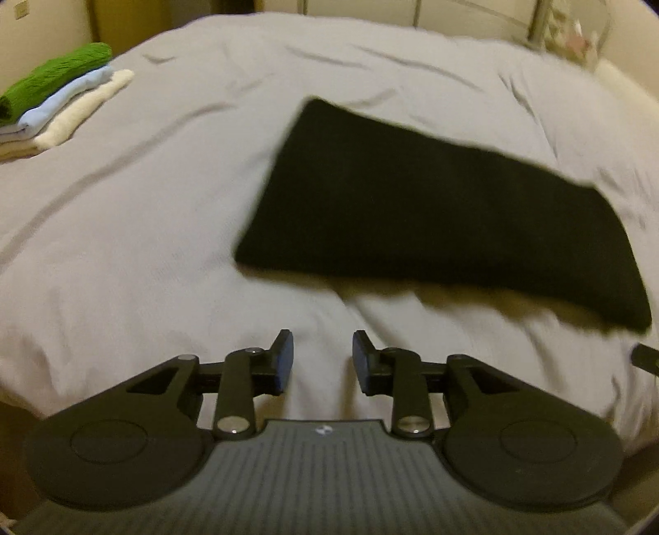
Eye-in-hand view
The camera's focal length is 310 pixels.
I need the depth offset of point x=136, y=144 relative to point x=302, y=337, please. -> 119 mm
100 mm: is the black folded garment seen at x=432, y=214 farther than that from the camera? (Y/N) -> Y
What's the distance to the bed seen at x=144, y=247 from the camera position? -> 222 mm
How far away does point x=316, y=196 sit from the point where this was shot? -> 237 mm
